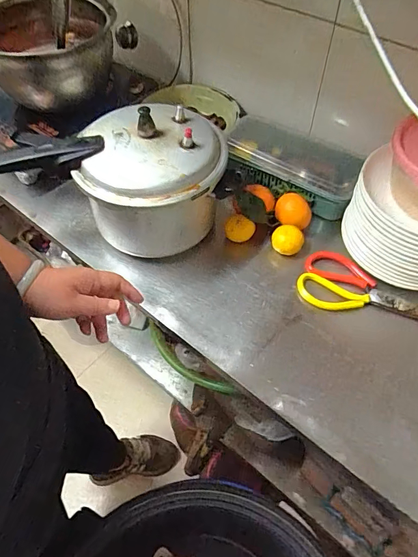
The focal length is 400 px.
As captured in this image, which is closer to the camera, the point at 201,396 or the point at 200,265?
the point at 200,265

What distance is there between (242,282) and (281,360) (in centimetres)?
15.8

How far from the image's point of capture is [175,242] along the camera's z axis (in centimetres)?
67.0

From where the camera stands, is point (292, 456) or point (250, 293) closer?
point (250, 293)

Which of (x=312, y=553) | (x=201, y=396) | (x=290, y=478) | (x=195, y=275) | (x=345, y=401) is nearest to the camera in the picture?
(x=312, y=553)

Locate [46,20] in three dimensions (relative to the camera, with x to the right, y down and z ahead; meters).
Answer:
(-0.322, -0.510, 0.785)

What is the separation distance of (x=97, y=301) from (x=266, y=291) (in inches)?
11.73

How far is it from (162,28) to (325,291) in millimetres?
747

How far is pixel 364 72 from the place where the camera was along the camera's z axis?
72.5cm

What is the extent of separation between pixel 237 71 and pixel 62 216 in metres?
0.528

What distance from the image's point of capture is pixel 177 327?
0.625 m

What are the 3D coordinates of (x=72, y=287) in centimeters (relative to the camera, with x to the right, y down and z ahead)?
(-16.3, 1.1, 47.5)

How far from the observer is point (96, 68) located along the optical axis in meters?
0.790

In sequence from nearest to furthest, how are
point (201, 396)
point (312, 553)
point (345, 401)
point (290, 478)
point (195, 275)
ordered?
1. point (312, 553)
2. point (345, 401)
3. point (195, 275)
4. point (290, 478)
5. point (201, 396)

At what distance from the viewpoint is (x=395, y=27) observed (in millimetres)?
562

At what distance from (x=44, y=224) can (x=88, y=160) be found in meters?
0.222

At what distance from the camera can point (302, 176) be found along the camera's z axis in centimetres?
73.6

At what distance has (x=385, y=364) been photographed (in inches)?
23.35

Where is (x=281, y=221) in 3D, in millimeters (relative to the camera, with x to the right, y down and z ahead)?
(130, -102, 712)

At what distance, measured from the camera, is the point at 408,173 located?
525mm

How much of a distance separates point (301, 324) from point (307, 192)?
0.260m

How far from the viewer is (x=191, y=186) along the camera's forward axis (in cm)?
58.2
